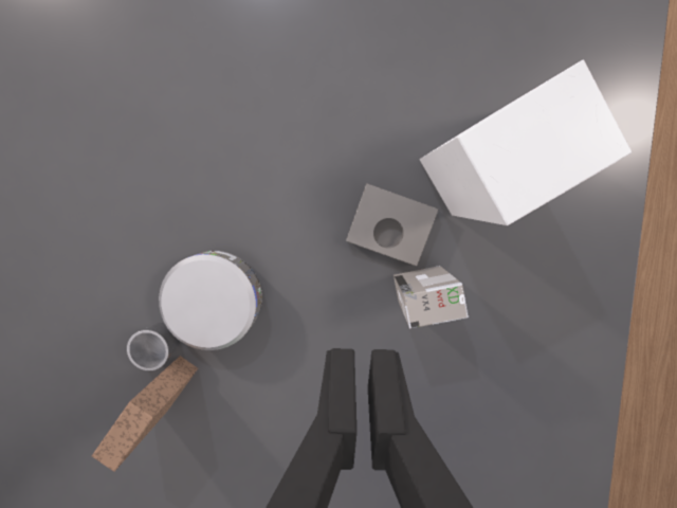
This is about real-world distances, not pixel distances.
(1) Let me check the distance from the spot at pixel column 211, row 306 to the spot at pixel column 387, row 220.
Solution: 17.1 centimetres.
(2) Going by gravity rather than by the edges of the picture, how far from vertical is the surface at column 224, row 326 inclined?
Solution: 90 degrees.
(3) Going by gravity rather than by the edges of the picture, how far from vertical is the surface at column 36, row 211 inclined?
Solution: 90 degrees.
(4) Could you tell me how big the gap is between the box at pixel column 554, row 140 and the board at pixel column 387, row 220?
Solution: 1.0 centimetres.
